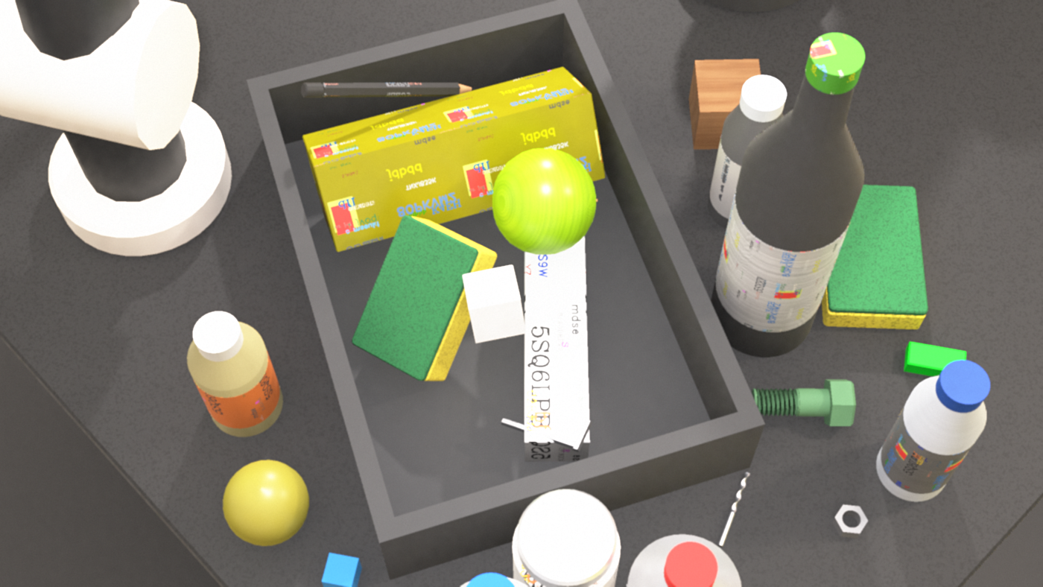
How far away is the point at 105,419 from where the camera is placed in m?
1.012

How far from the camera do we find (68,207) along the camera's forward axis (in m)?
1.058

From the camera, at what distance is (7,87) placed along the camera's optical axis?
94.1 cm

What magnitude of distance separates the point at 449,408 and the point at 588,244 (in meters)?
0.170

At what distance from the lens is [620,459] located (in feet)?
2.998

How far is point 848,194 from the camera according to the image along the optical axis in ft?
2.848

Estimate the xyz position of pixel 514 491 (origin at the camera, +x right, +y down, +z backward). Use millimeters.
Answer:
(-4, 126, -904)

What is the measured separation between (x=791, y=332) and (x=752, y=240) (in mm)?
118

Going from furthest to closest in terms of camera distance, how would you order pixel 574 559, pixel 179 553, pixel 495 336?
1. pixel 179 553
2. pixel 495 336
3. pixel 574 559

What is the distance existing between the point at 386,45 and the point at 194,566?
793 millimetres

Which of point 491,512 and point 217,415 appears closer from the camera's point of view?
point 491,512

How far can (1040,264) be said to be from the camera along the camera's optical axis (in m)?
1.068

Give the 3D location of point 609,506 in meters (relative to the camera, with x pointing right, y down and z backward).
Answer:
(0.060, 0.145, -0.967)

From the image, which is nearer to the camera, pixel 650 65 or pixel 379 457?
pixel 379 457

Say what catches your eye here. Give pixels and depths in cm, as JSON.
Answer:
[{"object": "ball", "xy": [266, 503], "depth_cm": 92.3}, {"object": "bottle", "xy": [792, 209], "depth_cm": 86.6}]

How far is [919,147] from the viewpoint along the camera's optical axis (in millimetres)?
1121

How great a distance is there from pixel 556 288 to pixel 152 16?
0.332m

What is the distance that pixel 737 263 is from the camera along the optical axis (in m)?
0.948
